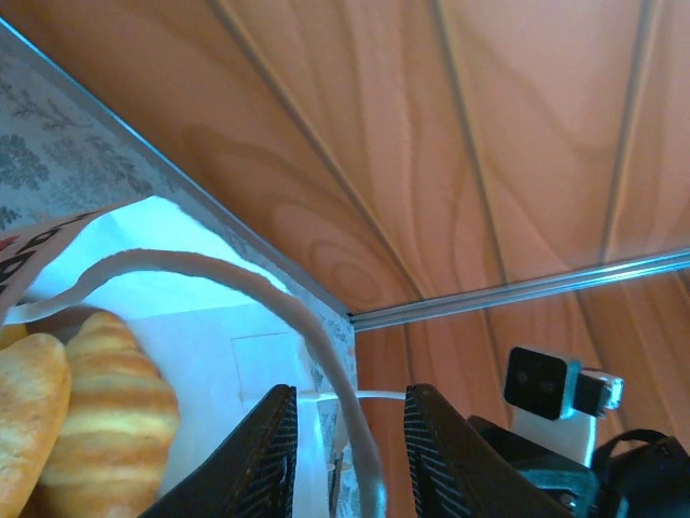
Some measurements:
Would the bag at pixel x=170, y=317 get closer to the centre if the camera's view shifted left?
Yes.
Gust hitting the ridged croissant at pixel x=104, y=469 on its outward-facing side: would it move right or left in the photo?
Right.
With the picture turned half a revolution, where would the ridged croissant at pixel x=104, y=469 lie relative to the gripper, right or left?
Right.
